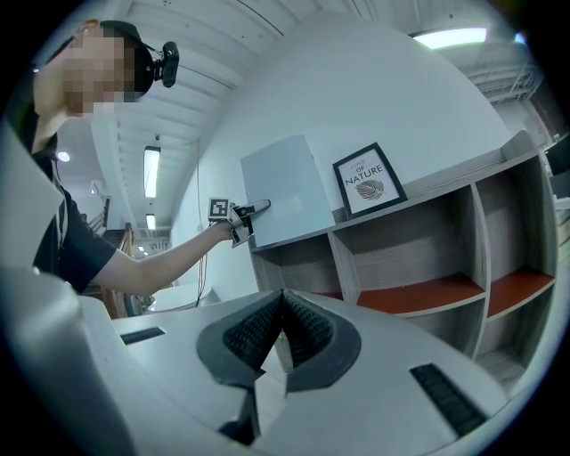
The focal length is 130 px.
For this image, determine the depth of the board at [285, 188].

It's about 40.1 centimetres away.

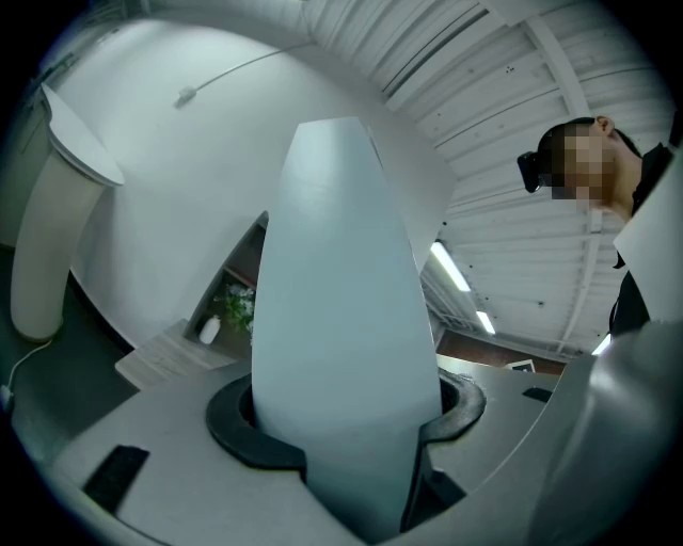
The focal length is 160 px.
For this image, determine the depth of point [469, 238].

It's about 191.4 centimetres away.

